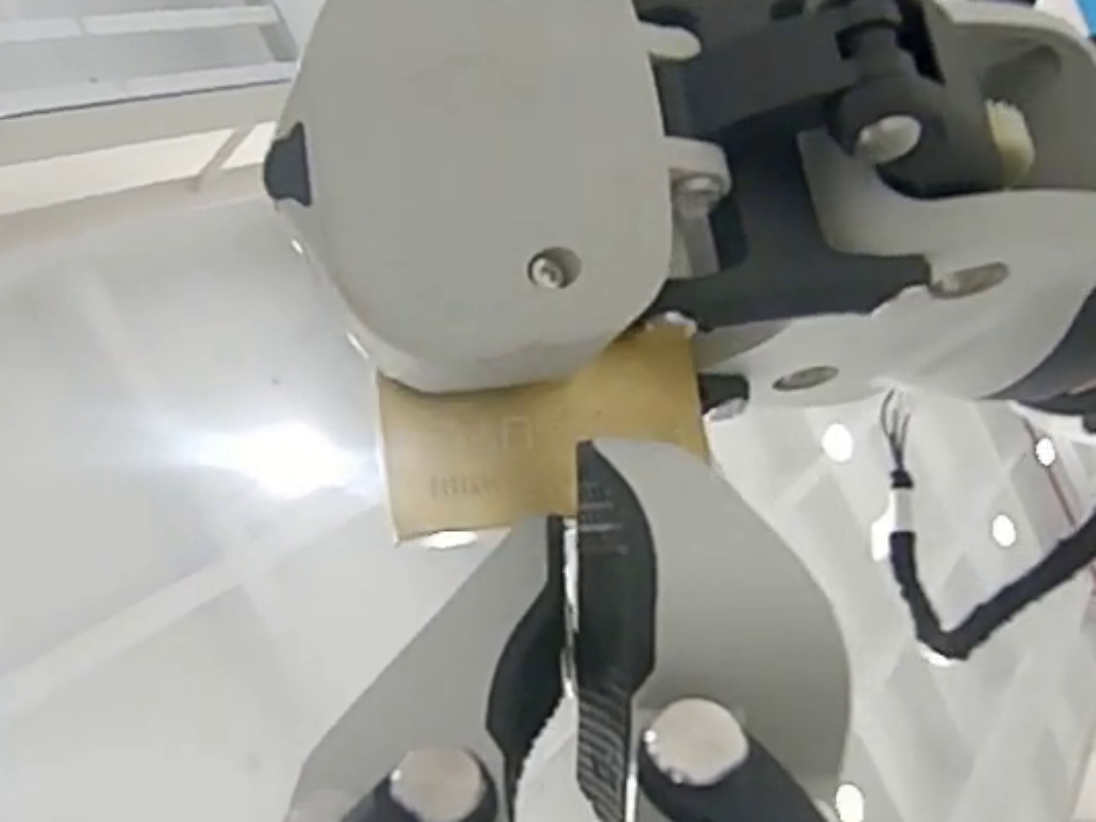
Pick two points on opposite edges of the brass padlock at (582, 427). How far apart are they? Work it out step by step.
Actual size ≈ 4.2 cm
Opposite edges: (383, 463), (700, 406)
Apparent size = sqrt((700 - 383)^2 + (463 - 406)^2) = 322 px
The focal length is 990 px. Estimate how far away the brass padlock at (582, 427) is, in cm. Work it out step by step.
Depth = focal length * actual size / apparent size = 990 * 4.2 / 322 = 12.9 cm
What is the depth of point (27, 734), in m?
3.257
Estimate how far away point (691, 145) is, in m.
0.117
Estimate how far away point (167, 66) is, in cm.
390.8
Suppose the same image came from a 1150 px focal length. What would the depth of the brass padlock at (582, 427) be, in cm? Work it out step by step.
Depth = focal length * actual size / apparent size = 1150 * 4.2 / 322 = 15.0 cm
